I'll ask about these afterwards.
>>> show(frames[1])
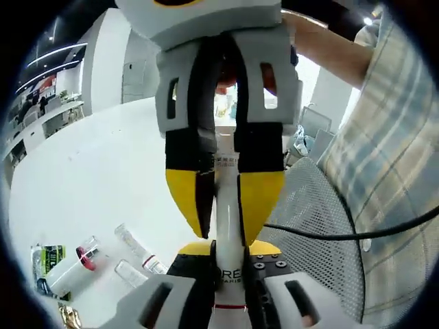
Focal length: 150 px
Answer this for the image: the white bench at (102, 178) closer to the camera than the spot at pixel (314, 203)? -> No.
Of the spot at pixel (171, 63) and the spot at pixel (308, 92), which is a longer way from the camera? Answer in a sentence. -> It's the spot at pixel (308, 92).
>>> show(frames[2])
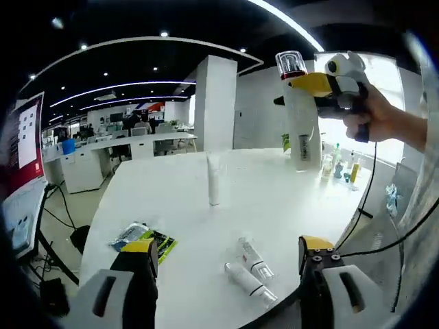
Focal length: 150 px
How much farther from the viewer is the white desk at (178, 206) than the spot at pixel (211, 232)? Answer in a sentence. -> It's 106 millimeters deeper.
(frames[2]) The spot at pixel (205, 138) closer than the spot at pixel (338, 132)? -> No.
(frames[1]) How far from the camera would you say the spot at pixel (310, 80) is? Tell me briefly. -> Estimated at 1677 millimeters.
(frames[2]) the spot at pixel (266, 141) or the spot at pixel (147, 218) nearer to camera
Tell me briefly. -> Closer: the spot at pixel (147, 218)
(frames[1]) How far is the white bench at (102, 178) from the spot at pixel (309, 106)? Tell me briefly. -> 2599 millimeters
